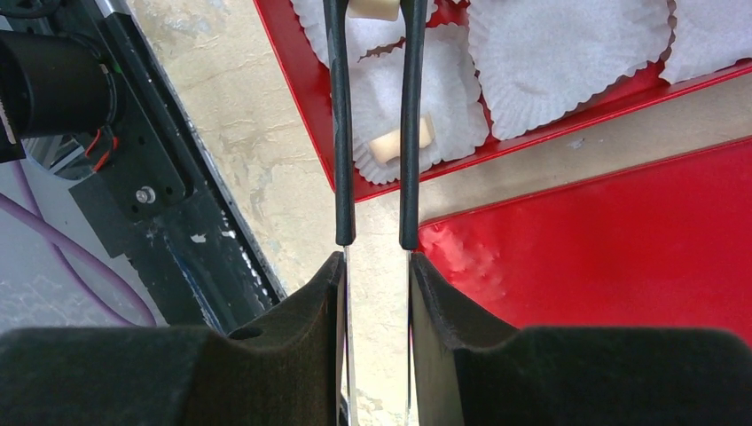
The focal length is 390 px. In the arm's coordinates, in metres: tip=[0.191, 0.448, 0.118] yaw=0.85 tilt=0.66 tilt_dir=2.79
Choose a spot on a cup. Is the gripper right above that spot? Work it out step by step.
Cup: pixel (448, 106)
Spot straight below the gripper: (425, 198)
Offset right in the picture ≈ 0.014 m
Offset up in the picture ≈ 0.056 m
Picture right, in the arm's axes = (cos(yaw), sin(yaw)) = (cos(0.85), sin(0.85)) = (0.660, 0.751)
Picture up, in the arm's axes = (-sin(yaw), cos(yaw)) = (-0.751, 0.660)
Move = offset right × picture right + offset up × picture up = 0.014 × (0.660, 0.751) + 0.056 × (-0.751, 0.660) = (-0.033, 0.047) m
New position = tip + move = (0.191, 0.448) + (-0.033, 0.047) = (0.158, 0.495) m
Distance to move = √((-0.033)² + 0.047²) = 0.057 m
Lined up (within 0.02 m)? 0.057 ≥ 0.02, so no
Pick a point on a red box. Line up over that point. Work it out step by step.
Red box: pixel (297, 80)
Spot straight below the gripper: (425, 198)
Offset right in the picture ≈ -0.054 m
Offset up in the picture ≈ 0.069 m
Picture right, in the arm's axes = (cos(yaw), sin(yaw)) = (cos(0.85), sin(0.85)) = (0.660, 0.751)
Picture up, in the arm's axes = (-sin(yaw), cos(yaw)) = (-0.751, 0.660)
Move = offset right × picture right + offset up × picture up = -0.054 × (0.660, 0.751) + 0.069 × (-0.751, 0.660) = (-0.087, 0.005) m
New position = tip + move = (0.191, 0.448) + (-0.087, 0.005) = (0.104, 0.453) m
Distance to move = √((-0.087)² + 0.005²) = 0.087 m
Lined up before the move (within 0.02 m)? 0.087 ≥ 0.02, so no
